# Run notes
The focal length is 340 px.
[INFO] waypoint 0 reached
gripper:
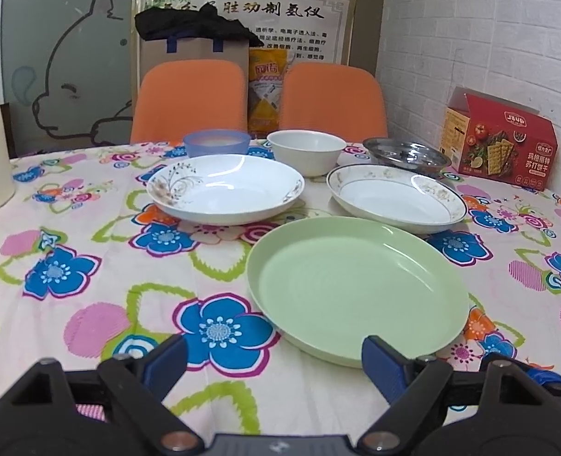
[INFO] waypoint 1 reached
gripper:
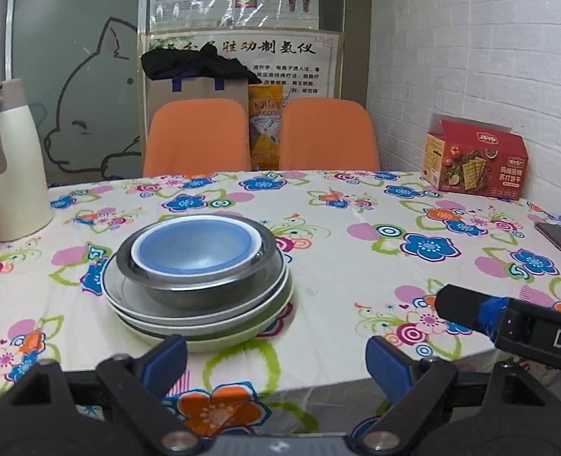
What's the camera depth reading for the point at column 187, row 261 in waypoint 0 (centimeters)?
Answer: 29 centimeters.
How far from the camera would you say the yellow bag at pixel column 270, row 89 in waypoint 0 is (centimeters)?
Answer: 132 centimeters.
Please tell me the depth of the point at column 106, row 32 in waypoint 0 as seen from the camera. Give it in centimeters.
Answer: 122 centimeters.
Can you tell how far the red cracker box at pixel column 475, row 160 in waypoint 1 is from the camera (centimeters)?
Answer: 64 centimeters.
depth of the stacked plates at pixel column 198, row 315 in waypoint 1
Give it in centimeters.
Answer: 25 centimeters.
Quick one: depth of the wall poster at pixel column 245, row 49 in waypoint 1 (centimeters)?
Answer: 143 centimeters.
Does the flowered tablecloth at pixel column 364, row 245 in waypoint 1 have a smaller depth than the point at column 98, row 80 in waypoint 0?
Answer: Yep.
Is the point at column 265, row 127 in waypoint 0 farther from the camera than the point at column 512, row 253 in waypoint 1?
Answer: Yep.
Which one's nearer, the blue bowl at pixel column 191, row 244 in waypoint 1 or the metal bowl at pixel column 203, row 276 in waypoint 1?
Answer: The metal bowl.
